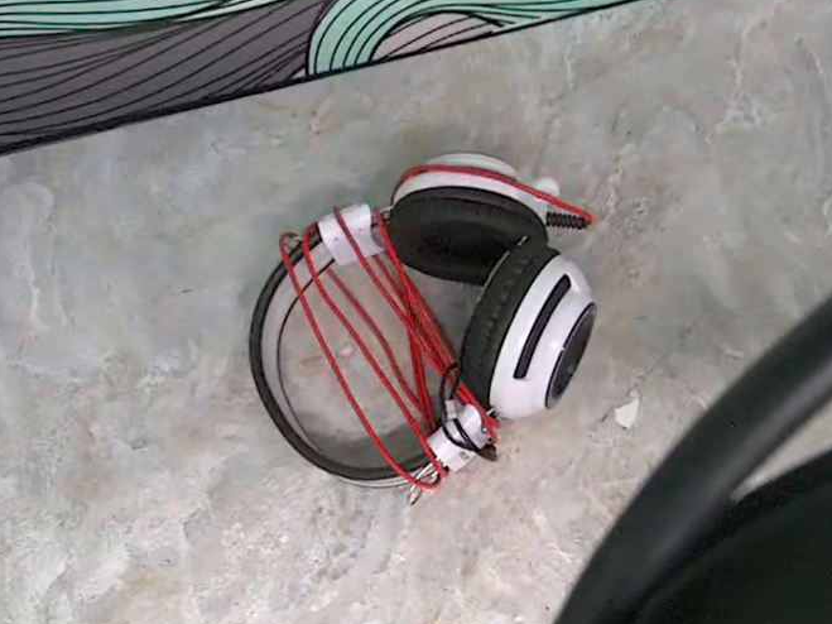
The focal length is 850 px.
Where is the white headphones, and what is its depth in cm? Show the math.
Location: (470, 221)
Edge pixels: (268, 412), (558, 253)
Size in pixels = √((558 - 268)² + (412 - 253)²) = 331 px
True size ≈ 20.9 cm
Depth = focal length × true size / size in pixels = 850 × 20.9 / 331 = 53.7 cm
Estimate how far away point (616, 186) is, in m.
0.625
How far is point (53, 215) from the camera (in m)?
0.597
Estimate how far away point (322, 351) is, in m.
0.570
